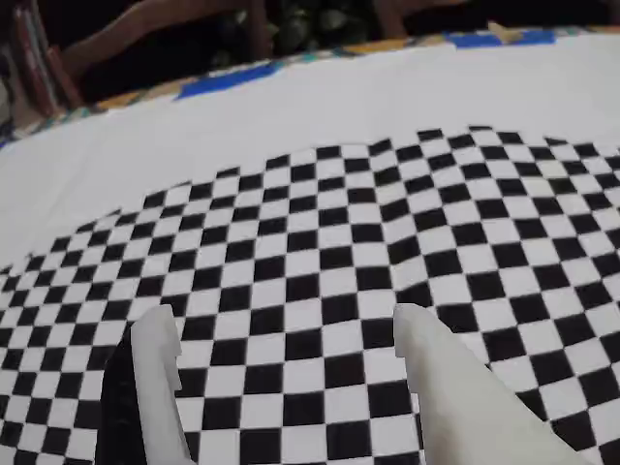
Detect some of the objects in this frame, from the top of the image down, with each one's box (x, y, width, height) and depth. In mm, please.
1. wooden chair: [47, 0, 223, 108], 666 mm
2. blue tape: [445, 30, 110, 18], 573 mm
3. blue tape: [177, 63, 102, 37], 572 mm
4. black and white checkered sheet: [0, 127, 620, 338], 307 mm

